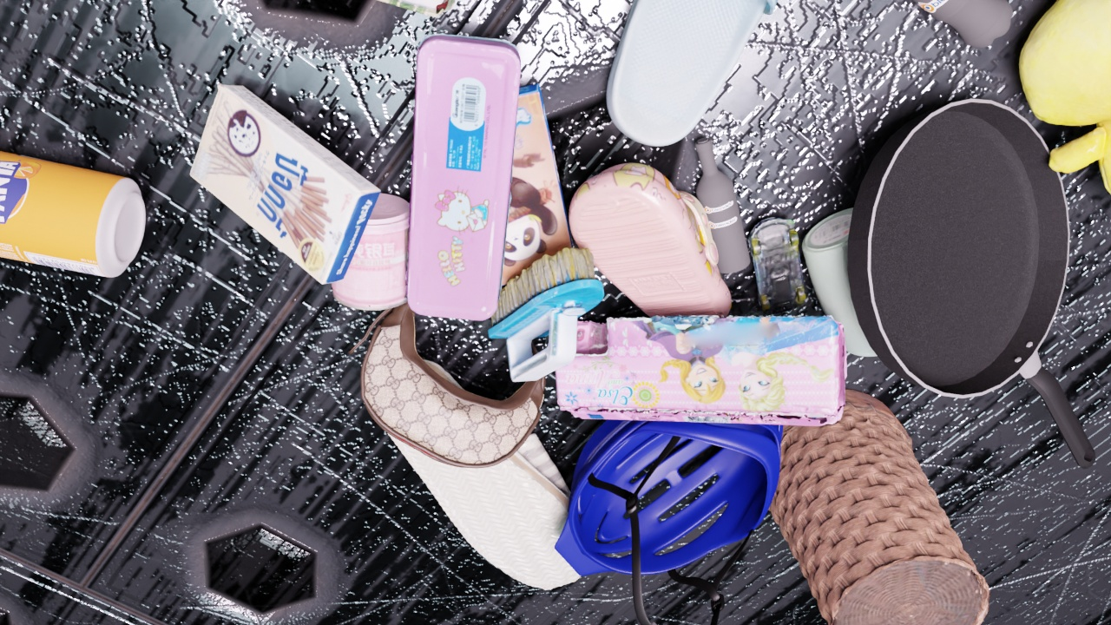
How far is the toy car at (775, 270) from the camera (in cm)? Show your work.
Edges: (770, 218), (785, 311)
Actual size across the view ~ 8.0 cm
Apparent size = sqrt((785 - 770)**2 + (311 - 218)**2) = 94 px
Focal length ~ 800 px
Depth = focal length * actual size / apparent size = 800 * 8.0 / 94 = 68.1 cm
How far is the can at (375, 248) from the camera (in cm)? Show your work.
Edges: (379, 194), (374, 311)
Actual size across the view ~ 9.4 cm
Apparent size = sqrt((379 - 374)**2 + (311 - 194)**2) = 117 px
Depth = focal length * actual size / apparent size = 800 * 9.4 / 117 = 64.3 cm
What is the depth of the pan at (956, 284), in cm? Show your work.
Edges: (949, 103), (1086, 467)
Actual size across the view ~ 31.2 cm
Apparent size = sqrt((1086 - 949)**2 + (467 - 103)**2) = 389 px
Depth = focal length * actual size / apparent size = 800 * 31.2 / 389 = 64.2 cm
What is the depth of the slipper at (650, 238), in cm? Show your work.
Edges: (590, 177), (727, 314)
Actual size across the view ~ 15.5 cm
Apparent size = sqrt((727 - 590)**2 + (314 - 177)**2) = 194 px
Depth = focal length * actual size / apparent size = 800 * 15.5 / 194 = 63.9 cm
